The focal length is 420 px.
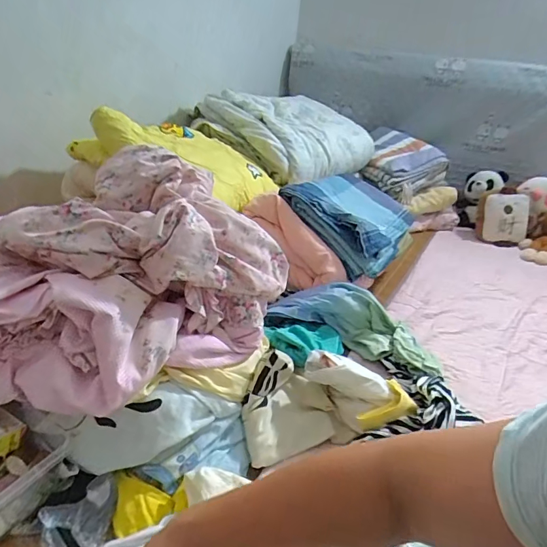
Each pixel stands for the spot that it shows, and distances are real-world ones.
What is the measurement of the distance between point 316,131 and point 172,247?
2.953 feet

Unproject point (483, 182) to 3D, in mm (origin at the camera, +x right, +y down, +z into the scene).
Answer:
(843, -363, 1696)

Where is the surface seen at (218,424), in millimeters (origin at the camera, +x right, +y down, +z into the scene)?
(-81, 220, 617)

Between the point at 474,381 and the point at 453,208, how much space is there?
96.9 cm

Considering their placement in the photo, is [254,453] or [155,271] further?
[254,453]

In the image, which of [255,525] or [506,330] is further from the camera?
[506,330]

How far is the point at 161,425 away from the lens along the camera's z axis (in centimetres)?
55.6

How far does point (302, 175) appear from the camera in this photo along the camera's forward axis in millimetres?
1241

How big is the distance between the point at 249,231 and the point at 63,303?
27.5 centimetres

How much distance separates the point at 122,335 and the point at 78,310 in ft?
0.199

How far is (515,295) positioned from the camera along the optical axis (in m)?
1.222

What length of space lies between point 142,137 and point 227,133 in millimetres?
363

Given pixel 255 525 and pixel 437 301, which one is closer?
pixel 255 525

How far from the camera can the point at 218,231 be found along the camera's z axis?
2.014 feet

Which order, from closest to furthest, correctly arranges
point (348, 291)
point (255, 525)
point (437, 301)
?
1. point (255, 525)
2. point (348, 291)
3. point (437, 301)

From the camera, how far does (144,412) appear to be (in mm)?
566

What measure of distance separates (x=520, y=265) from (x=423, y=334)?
0.716m

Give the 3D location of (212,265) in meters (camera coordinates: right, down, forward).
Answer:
(-0.084, -0.011, 0.586)

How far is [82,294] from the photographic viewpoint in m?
0.520

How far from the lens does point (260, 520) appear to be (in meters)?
0.348

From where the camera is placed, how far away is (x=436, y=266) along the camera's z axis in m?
1.333

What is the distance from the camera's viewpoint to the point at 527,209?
5.169 ft

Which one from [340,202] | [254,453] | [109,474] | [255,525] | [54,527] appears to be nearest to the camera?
[255,525]
